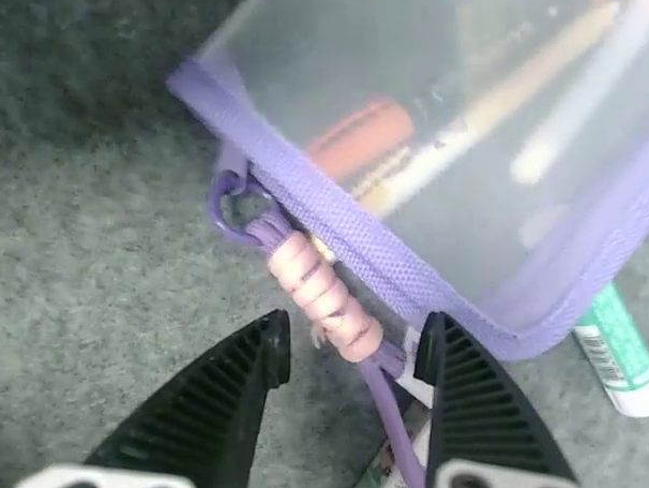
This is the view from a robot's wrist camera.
camera distance difference the surface at (165, 76) vs the surface at (246, 354) (centimeters)	3.9
nearer of the surface at (575, 382) and the surface at (244, 11)	surface at (244, 11)
depth at the surface at (194, 459) (centimeters)	8.2
